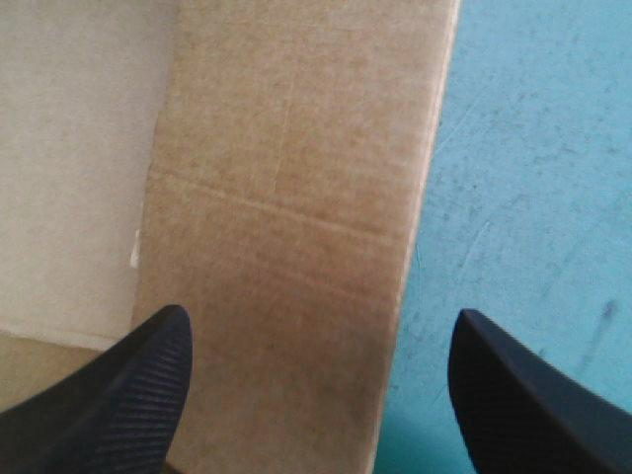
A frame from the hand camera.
**Question:** Using depth, how far is the point at 130,17 from the point at 587,373, in inches? Reply in plain English.
**Answer:** ~11.1 inches

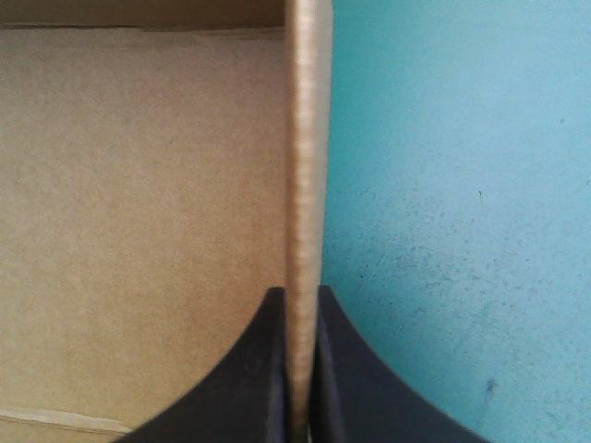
**Question:** Using depth, how far is the point at 457,176 from the point at 584,305, in inches? Reply in plain English.
**Answer:** ~5.1 inches

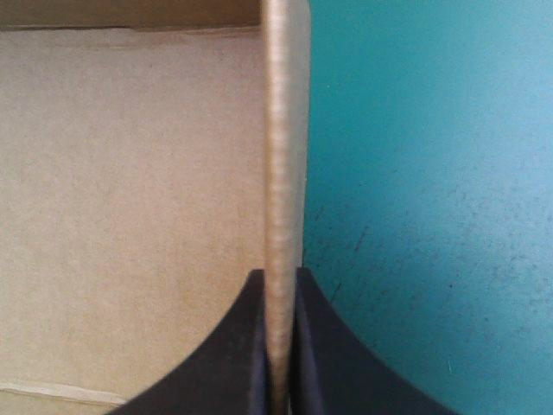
**Question:** Using depth, how far is the point at 450,294 from the point at 184,68, in inches? Reply in plain English.
**Answer:** ~10.2 inches

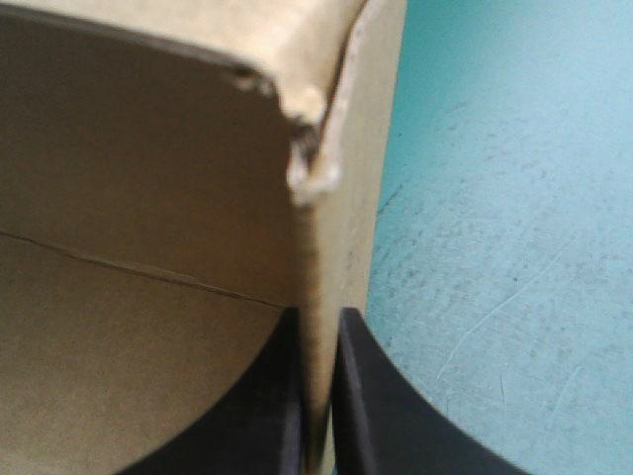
**Question:** Using depth, how far is the point at 505,343 from the point at 532,138, in inches? Reply in plain English.
**Answer:** ~5.2 inches

